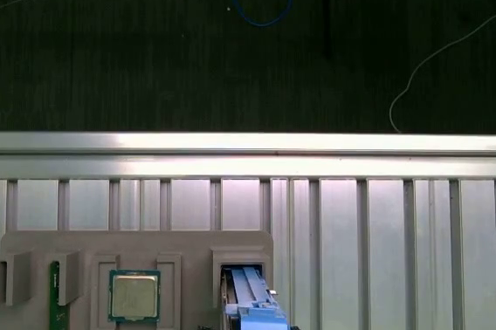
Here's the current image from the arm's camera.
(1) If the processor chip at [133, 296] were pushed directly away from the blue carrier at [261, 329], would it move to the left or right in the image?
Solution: left
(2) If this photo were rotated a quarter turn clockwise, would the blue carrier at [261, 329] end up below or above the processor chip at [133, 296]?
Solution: below
